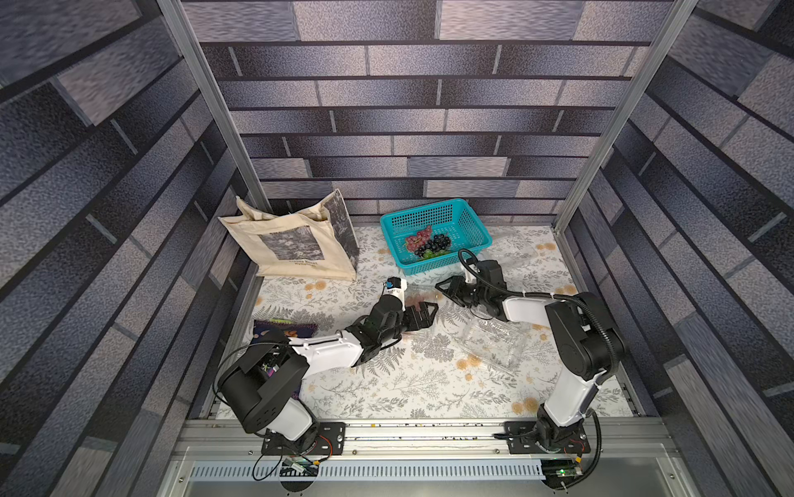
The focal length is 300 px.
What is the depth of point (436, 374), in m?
0.862
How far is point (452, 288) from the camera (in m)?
0.881
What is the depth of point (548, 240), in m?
1.188
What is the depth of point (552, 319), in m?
0.539
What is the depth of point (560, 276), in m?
1.079
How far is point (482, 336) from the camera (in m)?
0.933
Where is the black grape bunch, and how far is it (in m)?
(438, 242), 1.128 m
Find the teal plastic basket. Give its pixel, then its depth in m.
(420, 239), 1.147 m
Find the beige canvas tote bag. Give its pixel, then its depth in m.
(320, 241), 0.948 m
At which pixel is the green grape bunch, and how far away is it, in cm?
(428, 254), 108.3 cm
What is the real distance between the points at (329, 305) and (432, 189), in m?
0.570
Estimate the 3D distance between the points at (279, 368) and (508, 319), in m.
0.514
